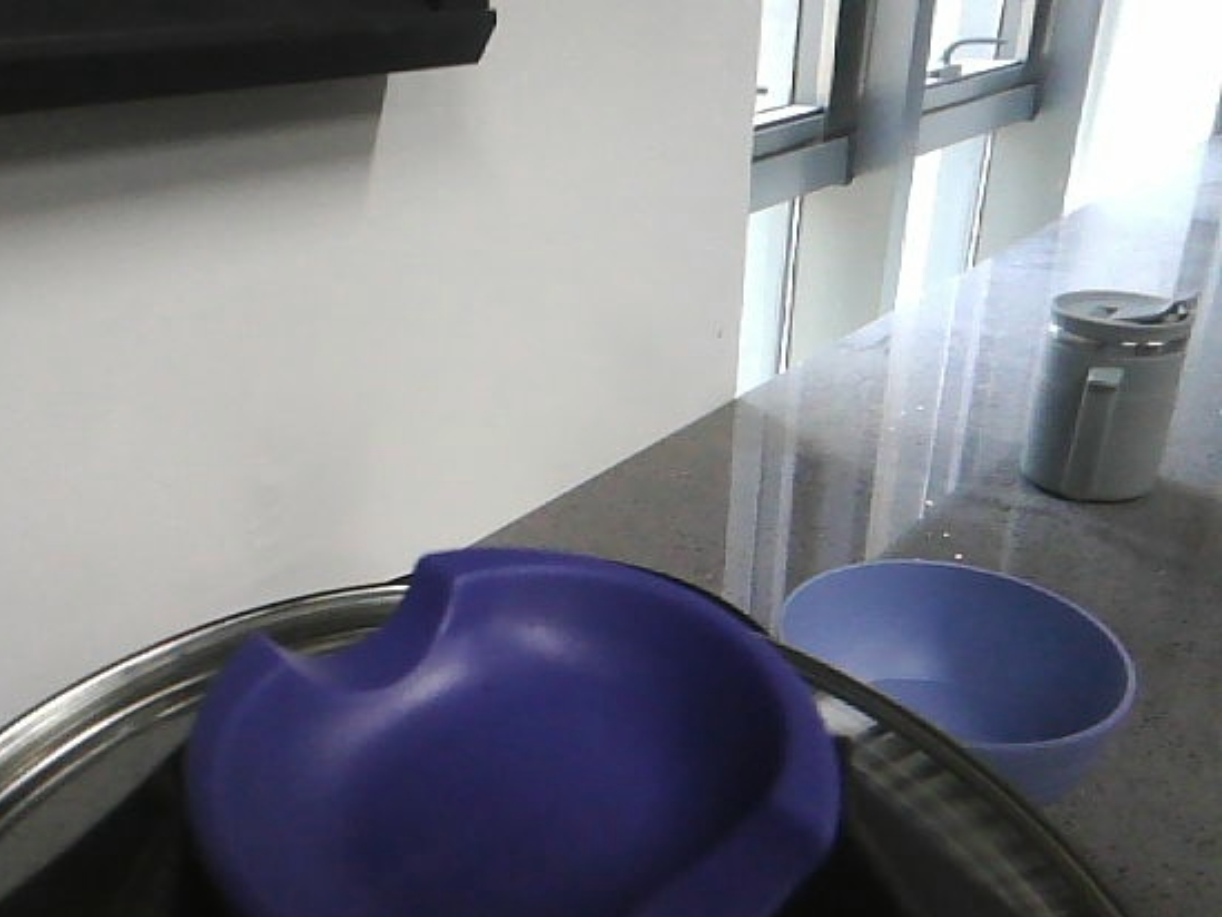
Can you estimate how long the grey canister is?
about 0.144 meters
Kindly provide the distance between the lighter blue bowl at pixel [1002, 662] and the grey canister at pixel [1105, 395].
about 0.257 meters
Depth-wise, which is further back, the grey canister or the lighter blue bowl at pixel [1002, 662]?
the grey canister
